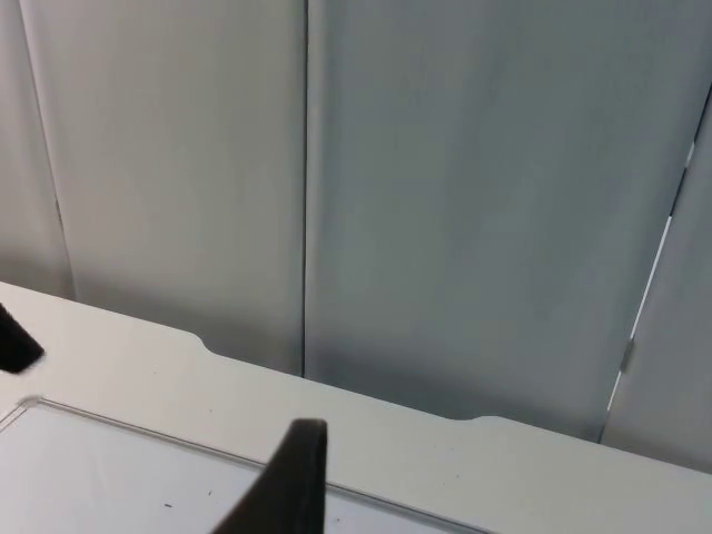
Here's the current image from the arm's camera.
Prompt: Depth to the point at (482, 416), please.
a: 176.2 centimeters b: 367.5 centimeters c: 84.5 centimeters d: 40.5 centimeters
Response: c

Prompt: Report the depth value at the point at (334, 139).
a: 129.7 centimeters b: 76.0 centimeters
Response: b

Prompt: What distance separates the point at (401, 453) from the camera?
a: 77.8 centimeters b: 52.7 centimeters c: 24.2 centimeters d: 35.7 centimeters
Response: a

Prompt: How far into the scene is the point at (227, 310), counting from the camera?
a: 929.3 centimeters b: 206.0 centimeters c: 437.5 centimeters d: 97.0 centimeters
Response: d

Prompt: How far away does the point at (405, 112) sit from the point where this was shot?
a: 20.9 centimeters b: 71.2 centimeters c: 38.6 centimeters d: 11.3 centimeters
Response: b

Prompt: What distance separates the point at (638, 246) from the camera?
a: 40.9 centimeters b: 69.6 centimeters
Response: b

